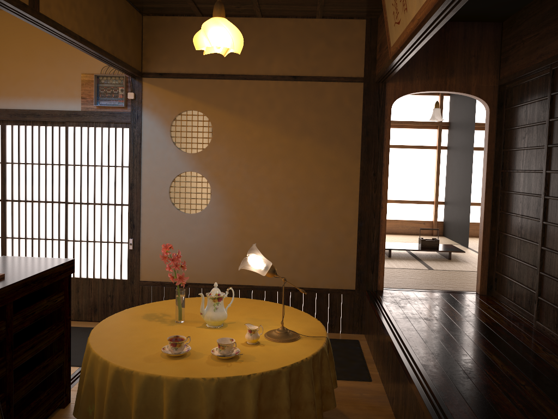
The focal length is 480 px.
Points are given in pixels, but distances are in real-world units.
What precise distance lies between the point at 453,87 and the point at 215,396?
3665mm

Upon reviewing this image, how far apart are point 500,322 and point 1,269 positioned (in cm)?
358

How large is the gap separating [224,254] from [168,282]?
2.05ft

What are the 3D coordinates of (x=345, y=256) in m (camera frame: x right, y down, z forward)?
(0.65, 0.59, 4.72)

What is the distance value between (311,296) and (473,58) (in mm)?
2741

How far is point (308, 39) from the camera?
15.1 ft

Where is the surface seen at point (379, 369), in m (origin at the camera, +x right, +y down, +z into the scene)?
(0.79, 1.37, 3.82)

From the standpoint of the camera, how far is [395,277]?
5.33 m

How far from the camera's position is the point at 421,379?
2734 millimetres

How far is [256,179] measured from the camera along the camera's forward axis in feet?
15.5

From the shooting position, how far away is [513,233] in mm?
4287

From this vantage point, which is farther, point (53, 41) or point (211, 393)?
point (53, 41)

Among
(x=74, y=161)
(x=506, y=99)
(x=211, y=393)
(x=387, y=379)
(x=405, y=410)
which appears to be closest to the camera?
(x=211, y=393)

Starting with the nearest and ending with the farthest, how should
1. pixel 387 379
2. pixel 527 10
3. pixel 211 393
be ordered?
pixel 211 393 → pixel 387 379 → pixel 527 10

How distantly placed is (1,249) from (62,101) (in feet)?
5.38

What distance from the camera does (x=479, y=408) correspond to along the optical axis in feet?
7.94

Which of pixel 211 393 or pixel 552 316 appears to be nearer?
pixel 211 393

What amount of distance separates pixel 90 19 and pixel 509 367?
12.1 ft

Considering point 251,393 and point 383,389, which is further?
point 383,389

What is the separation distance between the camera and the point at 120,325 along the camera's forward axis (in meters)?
2.73

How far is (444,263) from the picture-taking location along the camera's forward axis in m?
6.23

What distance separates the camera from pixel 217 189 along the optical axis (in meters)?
4.73

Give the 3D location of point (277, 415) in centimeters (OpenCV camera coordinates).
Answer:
(-1, 101, 222)
